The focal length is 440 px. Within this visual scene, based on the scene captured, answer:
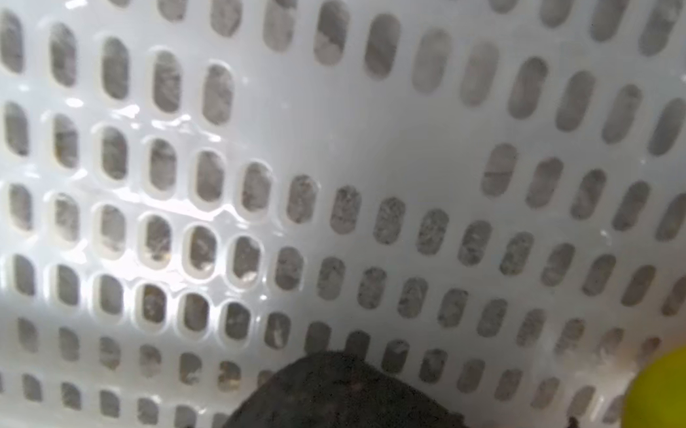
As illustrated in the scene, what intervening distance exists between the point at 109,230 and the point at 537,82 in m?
0.092

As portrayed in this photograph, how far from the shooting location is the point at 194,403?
4.50 inches

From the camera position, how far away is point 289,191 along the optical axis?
9.1 cm

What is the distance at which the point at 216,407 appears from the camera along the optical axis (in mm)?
114

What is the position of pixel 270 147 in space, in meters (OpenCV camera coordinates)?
(-0.014, -0.012, 0.089)

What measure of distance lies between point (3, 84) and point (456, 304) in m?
0.099

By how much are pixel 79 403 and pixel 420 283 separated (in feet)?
0.297

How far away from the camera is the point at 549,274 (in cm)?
9.2

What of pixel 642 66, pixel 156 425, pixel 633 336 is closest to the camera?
pixel 642 66

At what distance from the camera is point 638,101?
0.077m

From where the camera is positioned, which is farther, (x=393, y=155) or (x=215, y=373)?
(x=215, y=373)

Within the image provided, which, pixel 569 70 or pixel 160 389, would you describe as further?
pixel 160 389

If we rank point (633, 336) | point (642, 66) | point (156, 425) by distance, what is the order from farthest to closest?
point (156, 425), point (633, 336), point (642, 66)

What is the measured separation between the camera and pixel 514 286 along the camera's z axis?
9.4cm

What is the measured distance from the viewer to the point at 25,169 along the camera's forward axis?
9.6 centimetres

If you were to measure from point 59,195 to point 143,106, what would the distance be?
27mm

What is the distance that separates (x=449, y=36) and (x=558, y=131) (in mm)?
27

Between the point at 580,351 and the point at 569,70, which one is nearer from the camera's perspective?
the point at 569,70

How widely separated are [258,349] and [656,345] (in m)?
0.093

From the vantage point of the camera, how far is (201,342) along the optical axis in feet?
0.353

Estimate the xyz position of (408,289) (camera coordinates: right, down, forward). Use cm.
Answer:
(1.5, 1.6, 9.7)

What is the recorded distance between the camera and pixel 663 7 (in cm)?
7.1

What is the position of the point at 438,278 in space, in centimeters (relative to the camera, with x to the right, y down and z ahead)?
(2.1, 1.3, 9.5)
